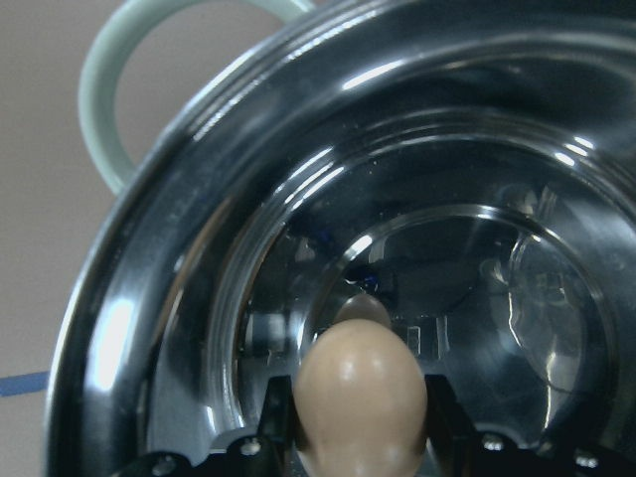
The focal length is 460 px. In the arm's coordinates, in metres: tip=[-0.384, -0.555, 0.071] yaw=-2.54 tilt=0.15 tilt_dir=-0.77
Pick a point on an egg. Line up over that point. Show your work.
Egg: at (359, 385)
Where the gripper would land: (356, 405)
Error right in the image: about 0.000 m
Error up in the image: about 0.014 m
Image right, in the arm's axes = (cos(yaw), sin(yaw)) = (cos(-2.54), sin(-2.54)) = (-0.824, -0.566)
Image up, in the arm's axes = (-sin(yaw), cos(yaw)) = (0.566, -0.824)
Move = error right * image right + error up * image up = 0.000 * (-0.824, -0.566) + 0.014 * (0.566, -0.824) = (0.008, -0.012) m
Goal = tip + move = (-0.384, -0.555) + (0.008, -0.012) = (-0.376, -0.567) m
Length of the move = sqrt(0.008^2 + (-0.012)^2) = 0.014 m
Lined up before the move (within 0.02 m)? 0.014 < 0.02, so yes
